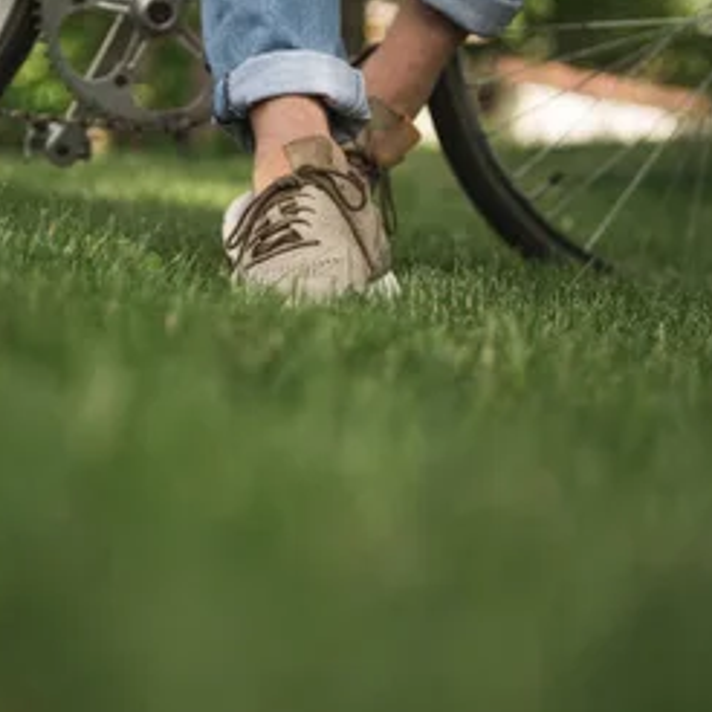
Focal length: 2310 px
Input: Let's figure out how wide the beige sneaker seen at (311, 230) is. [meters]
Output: 0.1 meters
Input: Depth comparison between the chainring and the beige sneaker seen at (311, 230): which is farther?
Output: the chainring
